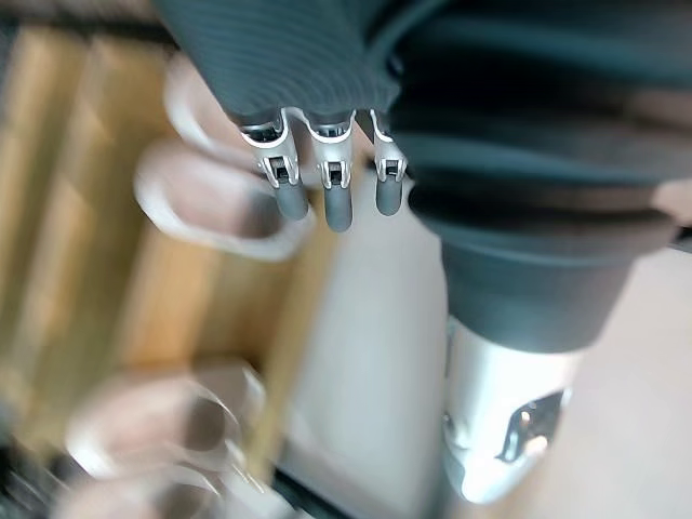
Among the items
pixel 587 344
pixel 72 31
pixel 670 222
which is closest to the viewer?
pixel 670 222

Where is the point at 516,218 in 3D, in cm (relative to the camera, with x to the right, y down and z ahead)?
(3.4, -1.0, 6.8)

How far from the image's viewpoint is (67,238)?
15.79 inches

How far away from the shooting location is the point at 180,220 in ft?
1.02

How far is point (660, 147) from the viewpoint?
0.06m

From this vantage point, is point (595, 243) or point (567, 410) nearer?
point (595, 243)

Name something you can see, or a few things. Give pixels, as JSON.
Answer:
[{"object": "blurred slipper", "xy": [217, 199]}]

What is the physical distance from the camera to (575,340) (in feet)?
0.35

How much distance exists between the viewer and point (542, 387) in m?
0.12

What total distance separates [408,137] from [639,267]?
461 mm

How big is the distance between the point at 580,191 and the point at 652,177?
0.044ft

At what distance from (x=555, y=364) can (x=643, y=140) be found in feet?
0.27

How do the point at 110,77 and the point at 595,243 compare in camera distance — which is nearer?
the point at 595,243

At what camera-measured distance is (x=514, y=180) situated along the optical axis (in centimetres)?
6.5

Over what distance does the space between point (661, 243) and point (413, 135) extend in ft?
0.22

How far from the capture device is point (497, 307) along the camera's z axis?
10.2 cm

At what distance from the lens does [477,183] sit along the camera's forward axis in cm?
6.8

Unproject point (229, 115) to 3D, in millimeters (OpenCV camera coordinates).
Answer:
(-31, -38, 81)
